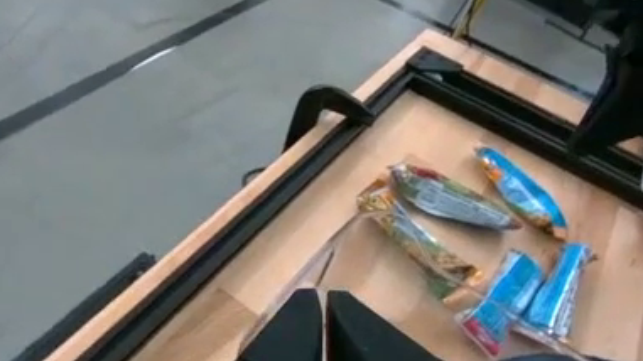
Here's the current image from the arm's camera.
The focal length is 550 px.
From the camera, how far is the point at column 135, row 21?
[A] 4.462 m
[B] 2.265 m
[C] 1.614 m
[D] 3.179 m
[B] 2.265 m
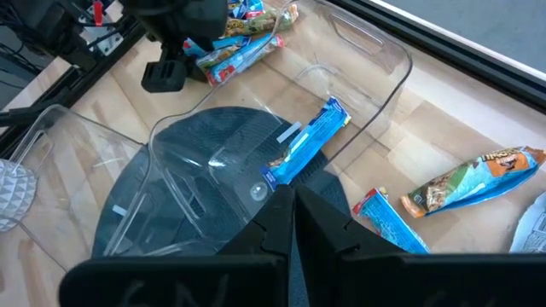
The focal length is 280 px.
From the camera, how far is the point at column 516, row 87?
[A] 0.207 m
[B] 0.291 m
[B] 0.291 m
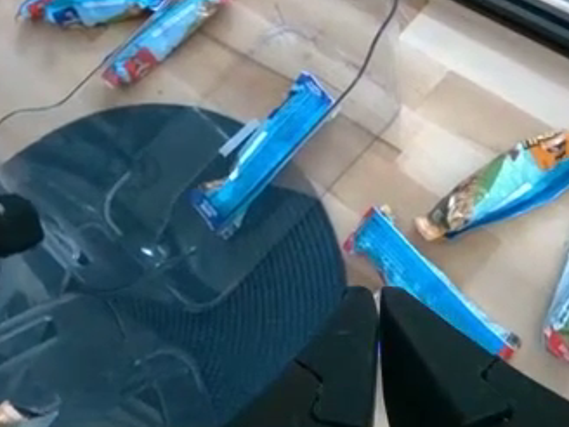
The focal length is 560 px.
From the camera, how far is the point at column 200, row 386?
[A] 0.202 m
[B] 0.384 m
[B] 0.384 m
